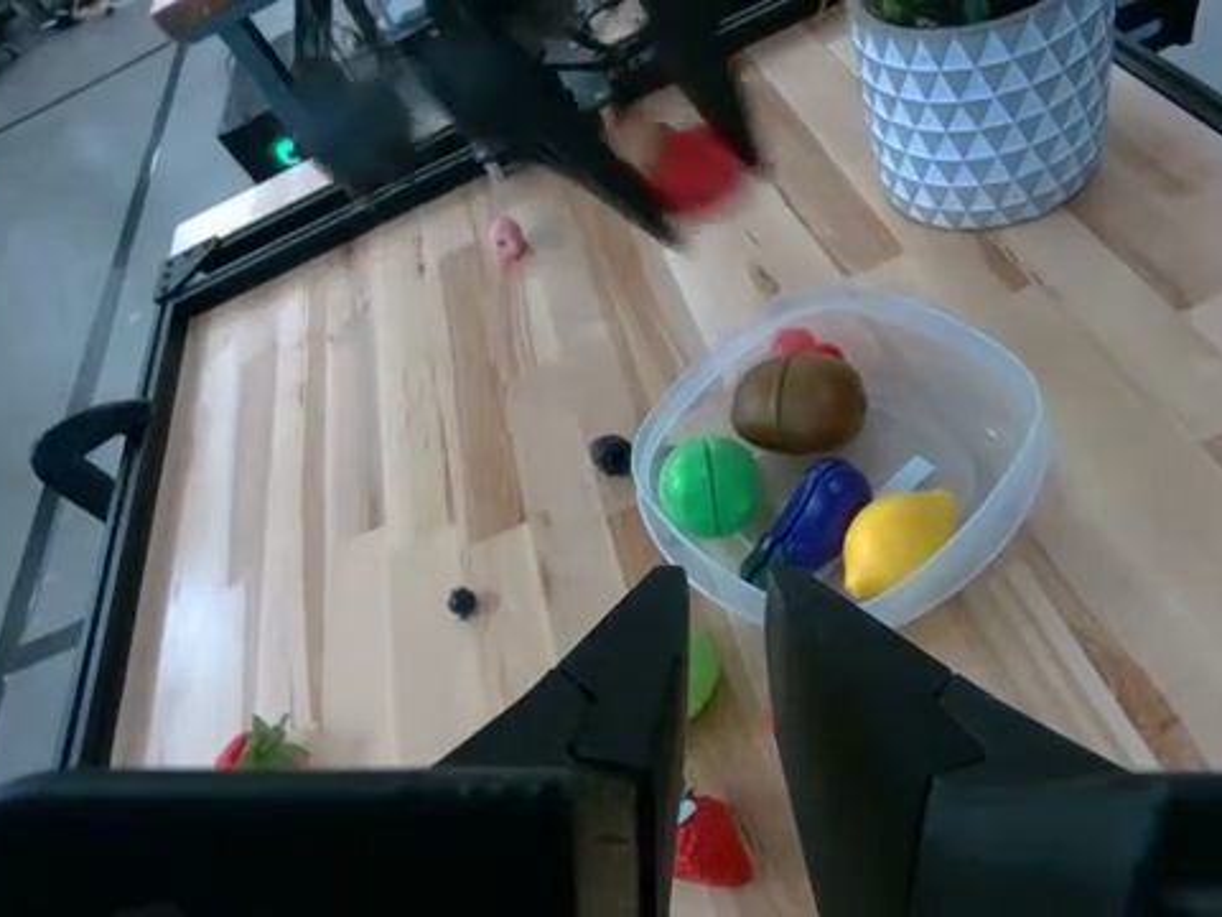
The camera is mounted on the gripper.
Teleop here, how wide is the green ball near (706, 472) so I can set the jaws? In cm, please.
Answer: 4.6 centimetres
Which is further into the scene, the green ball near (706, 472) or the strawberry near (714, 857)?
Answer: the green ball
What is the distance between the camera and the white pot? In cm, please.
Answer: 40.7 centimetres
